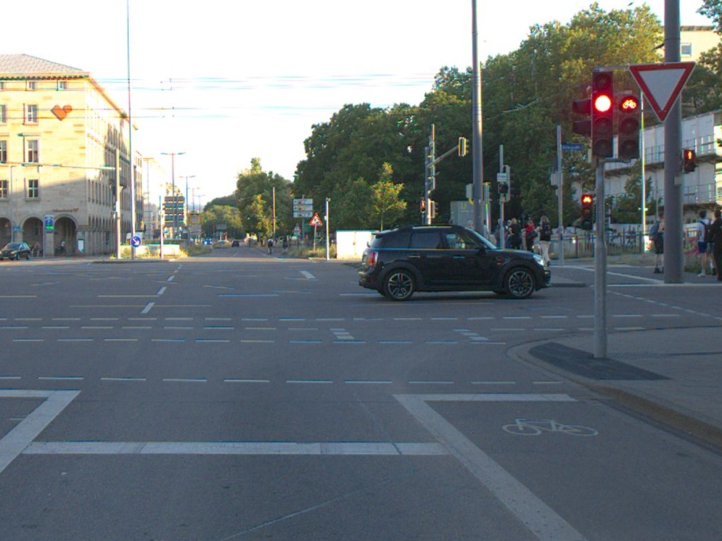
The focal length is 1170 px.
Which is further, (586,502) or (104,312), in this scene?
(104,312)

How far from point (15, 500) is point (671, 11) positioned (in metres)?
26.3

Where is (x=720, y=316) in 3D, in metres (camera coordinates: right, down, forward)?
(6.47, 0.79, 21.91)

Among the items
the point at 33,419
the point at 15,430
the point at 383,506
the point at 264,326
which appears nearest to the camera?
the point at 383,506

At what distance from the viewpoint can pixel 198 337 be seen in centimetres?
1785

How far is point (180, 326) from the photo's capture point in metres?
19.8

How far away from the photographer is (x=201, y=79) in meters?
40.8

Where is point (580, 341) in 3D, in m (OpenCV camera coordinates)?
(3.26, 1.02, 17.95)

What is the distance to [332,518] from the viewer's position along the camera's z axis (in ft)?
22.1

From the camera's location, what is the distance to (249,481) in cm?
774

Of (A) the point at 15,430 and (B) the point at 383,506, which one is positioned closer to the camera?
(B) the point at 383,506

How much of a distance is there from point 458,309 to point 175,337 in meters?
7.44

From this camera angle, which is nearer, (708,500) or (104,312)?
(708,500)

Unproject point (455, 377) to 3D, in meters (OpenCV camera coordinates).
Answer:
(1.08, 1.18, 13.75)

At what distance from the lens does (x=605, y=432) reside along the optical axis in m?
10.0

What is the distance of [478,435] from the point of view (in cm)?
967

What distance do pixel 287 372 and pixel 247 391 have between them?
1860 mm

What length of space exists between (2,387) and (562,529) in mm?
7333

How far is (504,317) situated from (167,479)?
48.4ft

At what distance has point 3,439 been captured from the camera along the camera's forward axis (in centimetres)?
907

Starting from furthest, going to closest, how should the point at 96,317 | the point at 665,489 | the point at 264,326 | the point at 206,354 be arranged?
the point at 96,317 > the point at 264,326 > the point at 206,354 > the point at 665,489

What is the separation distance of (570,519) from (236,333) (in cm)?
1215

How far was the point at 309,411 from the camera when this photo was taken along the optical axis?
35.7ft
